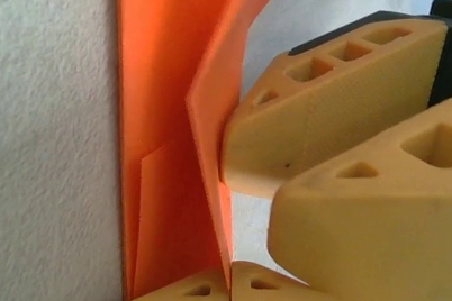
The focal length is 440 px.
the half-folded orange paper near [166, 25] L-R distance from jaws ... left: 1.1cm
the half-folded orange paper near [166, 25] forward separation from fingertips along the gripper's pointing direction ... 1.1cm
